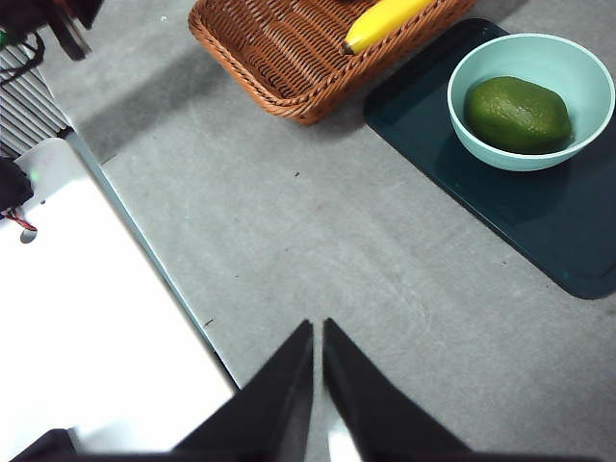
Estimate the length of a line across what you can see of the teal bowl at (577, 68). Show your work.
Physical size: about 11.7 cm
Opposite edges: (509, 34), (553, 166)
Size in pixels = sqrt((553 - 509)^2 + (166 - 34)^2) = 139 px
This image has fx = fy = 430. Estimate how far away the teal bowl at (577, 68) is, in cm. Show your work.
Depth = focal length * physical size / size in pixels = 430 * 11.7 / 139 = 36.2 cm
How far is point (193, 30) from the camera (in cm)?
43.6
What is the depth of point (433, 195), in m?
0.384
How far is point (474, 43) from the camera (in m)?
0.438
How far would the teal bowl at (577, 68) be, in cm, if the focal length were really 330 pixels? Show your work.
Depth = focal length * physical size / size in pixels = 330 * 11.7 / 139 = 27.8 cm
